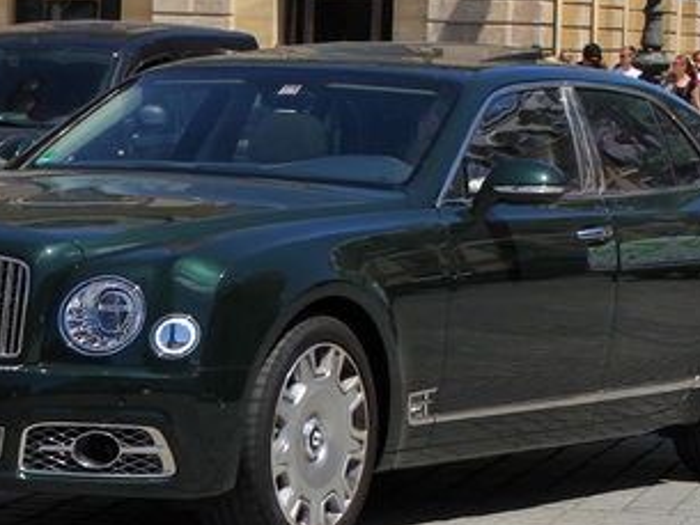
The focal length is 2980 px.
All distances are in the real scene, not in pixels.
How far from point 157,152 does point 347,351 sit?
1356 millimetres

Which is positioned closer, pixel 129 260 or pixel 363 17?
pixel 129 260

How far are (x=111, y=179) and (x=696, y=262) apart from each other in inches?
89.9

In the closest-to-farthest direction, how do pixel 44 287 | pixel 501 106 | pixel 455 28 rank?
pixel 44 287
pixel 501 106
pixel 455 28

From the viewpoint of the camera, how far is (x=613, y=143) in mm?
10424

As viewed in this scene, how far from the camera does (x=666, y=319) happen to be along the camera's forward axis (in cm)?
1035

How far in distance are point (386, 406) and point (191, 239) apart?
3.19 ft

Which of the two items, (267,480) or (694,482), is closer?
(267,480)

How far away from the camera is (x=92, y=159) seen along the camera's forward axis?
990 cm

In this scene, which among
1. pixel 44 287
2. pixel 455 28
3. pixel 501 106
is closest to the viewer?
pixel 44 287

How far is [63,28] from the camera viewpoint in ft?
68.1

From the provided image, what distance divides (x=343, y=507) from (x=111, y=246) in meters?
1.11

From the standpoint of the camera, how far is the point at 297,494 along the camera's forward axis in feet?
28.2

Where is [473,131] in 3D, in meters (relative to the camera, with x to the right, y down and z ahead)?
(0.40, -0.42, 9.63)

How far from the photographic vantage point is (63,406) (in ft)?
27.0

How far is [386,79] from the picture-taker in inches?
386

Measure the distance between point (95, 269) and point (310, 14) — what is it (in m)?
37.0

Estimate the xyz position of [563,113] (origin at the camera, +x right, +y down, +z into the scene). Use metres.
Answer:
(0.73, -0.51, 10.17)

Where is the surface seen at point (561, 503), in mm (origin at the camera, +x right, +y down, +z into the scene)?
(723, 825, 10193)

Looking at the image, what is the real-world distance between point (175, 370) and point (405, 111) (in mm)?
1776

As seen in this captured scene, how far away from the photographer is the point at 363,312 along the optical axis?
8.90 m

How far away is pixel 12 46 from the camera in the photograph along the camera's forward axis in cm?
2049

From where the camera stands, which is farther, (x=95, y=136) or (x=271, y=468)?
(x=95, y=136)
